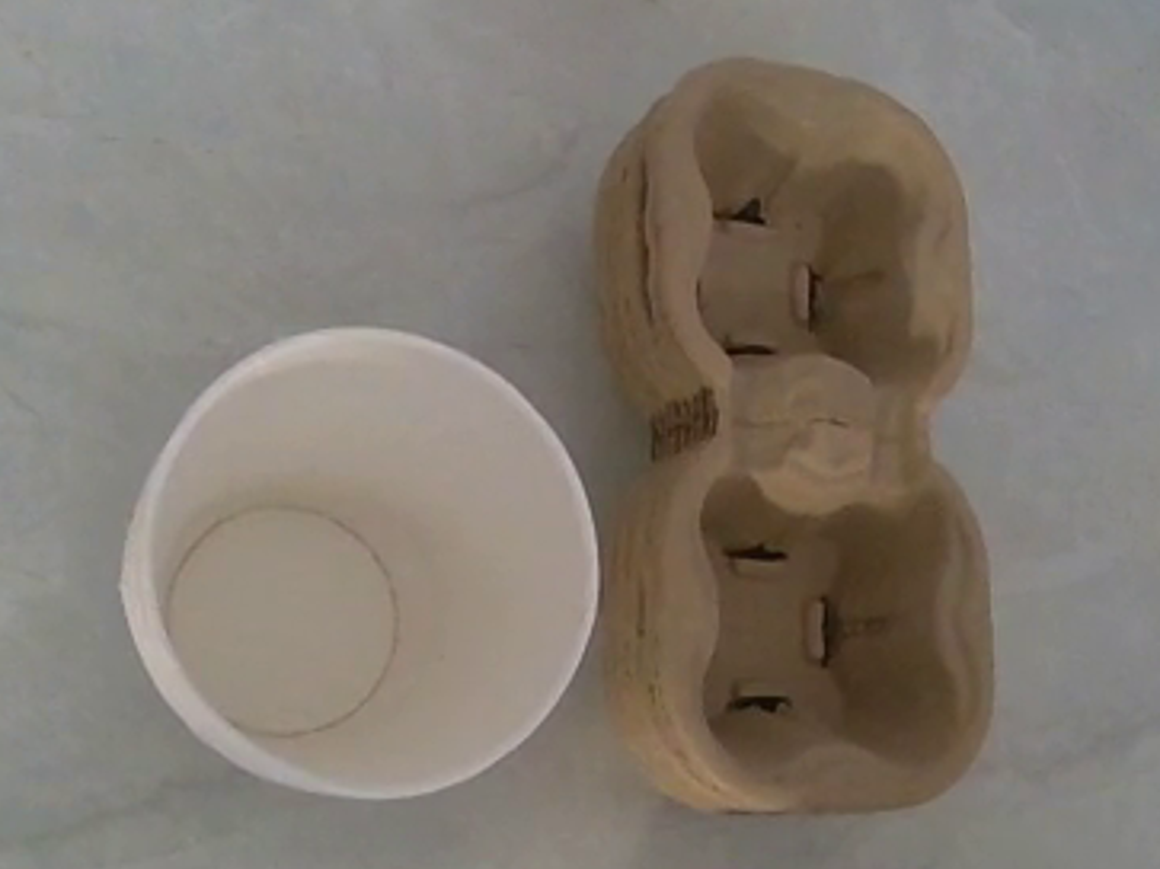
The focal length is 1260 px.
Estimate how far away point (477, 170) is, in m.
0.42
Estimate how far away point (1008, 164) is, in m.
0.50
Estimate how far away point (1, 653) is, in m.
0.34
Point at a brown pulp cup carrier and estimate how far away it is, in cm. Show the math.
Position in the image: (800, 656)
Edges: (768, 66), (807, 809)
Size in pixels = √((807 - 768)² + (809 - 66)²) = 744 px
True size ≈ 21.0 cm
Distance = focal length · true size / size in pixels = 1260 · 21.0 / 744 = 35.6 cm
